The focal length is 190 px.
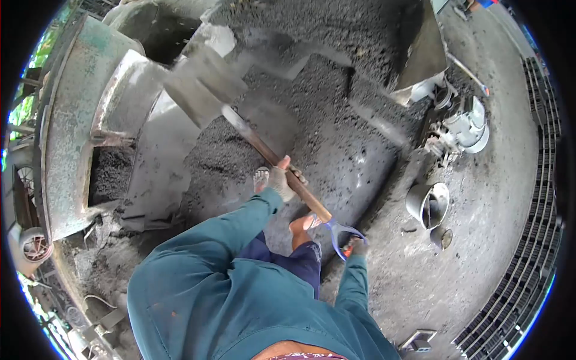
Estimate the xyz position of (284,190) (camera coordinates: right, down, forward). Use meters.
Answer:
(-0.005, 0.027, 0.553)

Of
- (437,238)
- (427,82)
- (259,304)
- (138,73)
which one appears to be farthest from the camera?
(437,238)

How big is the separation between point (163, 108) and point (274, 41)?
85.3cm

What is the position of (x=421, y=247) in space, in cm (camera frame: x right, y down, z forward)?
(97.3, 47.6, 99.9)

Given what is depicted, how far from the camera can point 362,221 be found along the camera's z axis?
1.20m

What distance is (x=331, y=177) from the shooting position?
1.23m

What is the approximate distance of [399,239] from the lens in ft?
3.32

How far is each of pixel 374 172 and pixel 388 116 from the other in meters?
0.40

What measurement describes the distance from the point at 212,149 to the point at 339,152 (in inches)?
34.96

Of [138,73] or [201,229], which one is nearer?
[201,229]

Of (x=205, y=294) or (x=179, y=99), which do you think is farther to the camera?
(x=179, y=99)

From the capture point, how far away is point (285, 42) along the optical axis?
3.193ft

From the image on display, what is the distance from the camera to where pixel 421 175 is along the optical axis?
3.164 feet

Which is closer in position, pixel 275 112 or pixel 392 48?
pixel 392 48

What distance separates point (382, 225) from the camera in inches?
39.50

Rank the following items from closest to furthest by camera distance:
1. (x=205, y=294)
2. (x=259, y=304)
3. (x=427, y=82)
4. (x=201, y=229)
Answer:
(x=205, y=294)
(x=259, y=304)
(x=201, y=229)
(x=427, y=82)

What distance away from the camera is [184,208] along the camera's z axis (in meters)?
1.35

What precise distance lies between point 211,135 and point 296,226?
0.85 metres

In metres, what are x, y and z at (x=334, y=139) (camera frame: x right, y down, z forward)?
(0.330, -0.287, 1.195)

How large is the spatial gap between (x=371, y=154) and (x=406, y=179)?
309mm

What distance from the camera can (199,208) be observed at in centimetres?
139.3

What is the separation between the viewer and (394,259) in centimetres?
102.6

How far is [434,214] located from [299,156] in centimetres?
98.9
